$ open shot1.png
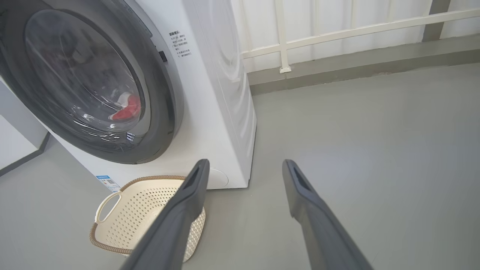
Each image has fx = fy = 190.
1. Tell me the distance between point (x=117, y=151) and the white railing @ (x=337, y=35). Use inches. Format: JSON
{"estimate_in": 45.8}
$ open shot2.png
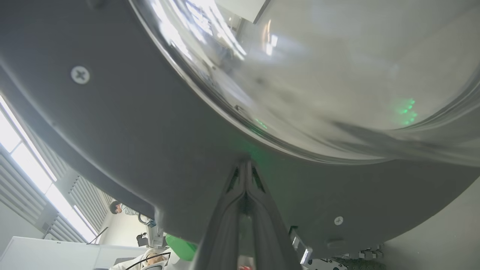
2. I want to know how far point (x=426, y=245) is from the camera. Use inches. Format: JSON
{"estimate_in": 14.1}
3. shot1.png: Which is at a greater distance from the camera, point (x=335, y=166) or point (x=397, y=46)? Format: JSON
{"estimate": "point (x=397, y=46)"}
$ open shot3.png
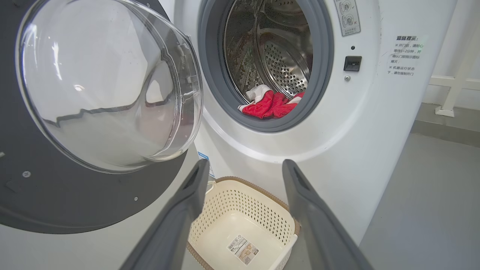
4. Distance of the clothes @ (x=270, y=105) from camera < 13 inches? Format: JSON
{"estimate": false}
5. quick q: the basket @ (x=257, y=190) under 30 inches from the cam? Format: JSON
{"estimate": true}
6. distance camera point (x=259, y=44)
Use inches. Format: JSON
{"estimate_in": 24.8}
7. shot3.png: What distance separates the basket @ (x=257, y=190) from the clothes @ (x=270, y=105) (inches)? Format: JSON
{"estimate_in": 9.3}
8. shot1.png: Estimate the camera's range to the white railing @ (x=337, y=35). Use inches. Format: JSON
{"estimate_in": 38.7}
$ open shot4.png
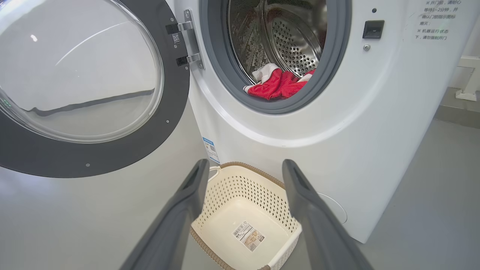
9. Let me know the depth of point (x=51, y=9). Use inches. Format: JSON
{"estimate_in": 12.1}
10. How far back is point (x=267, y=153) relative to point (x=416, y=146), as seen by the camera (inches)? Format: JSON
{"estimate_in": 9.3}
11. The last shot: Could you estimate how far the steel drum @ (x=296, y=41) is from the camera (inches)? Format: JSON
{"estimate_in": 23.4}
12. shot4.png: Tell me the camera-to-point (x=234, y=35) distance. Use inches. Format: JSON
{"estimate_in": 19.6}
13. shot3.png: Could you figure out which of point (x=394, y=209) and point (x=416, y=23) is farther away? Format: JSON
{"estimate": "point (x=394, y=209)"}
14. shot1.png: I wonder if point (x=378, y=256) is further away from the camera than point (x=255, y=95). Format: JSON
{"estimate": false}
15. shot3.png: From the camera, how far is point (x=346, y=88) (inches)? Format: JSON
{"estimate_in": 11.3}
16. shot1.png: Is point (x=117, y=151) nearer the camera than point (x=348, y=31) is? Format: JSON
{"estimate": true}
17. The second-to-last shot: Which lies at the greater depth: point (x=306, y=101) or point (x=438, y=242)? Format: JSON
{"estimate": "point (x=438, y=242)"}
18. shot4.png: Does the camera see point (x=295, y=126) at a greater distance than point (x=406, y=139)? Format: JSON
{"estimate": true}
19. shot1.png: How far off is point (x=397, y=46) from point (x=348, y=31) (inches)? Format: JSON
{"estimate_in": 14.9}
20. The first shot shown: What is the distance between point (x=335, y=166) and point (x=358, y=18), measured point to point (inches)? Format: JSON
{"estimate_in": 34.3}
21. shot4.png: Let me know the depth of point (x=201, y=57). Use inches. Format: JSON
{"estimate_in": 19.3}
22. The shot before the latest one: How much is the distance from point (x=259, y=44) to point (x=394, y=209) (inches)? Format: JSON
{"estimate_in": 26.4}
